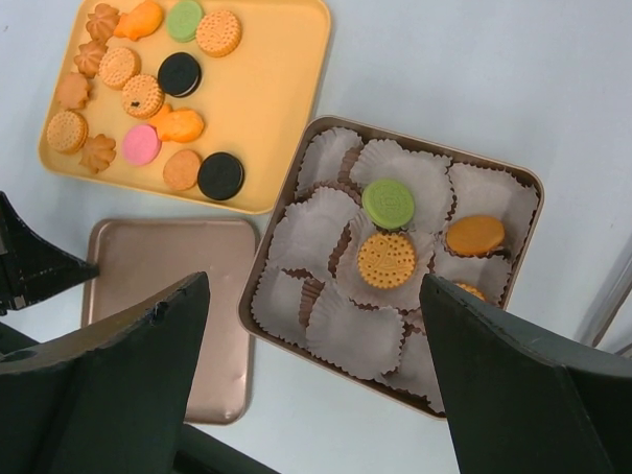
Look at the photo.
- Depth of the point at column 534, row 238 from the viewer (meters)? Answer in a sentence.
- Measured from the camera, the point at column 534, row 238 is 0.319 m away.
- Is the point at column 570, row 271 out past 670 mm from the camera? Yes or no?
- no
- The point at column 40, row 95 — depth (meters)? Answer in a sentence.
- The distance between the lens and the point at column 40, row 95 is 0.475 m.
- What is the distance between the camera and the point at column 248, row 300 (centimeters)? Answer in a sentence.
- The camera sees the point at column 248, row 300 at a depth of 33.5 cm.
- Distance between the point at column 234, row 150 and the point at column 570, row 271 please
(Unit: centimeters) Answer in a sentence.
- The estimated distance from the point at column 570, row 271 to the point at column 234, row 150 is 30.8 cm.
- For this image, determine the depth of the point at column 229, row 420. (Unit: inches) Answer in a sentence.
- The camera sees the point at column 229, row 420 at a depth of 14.4 in.
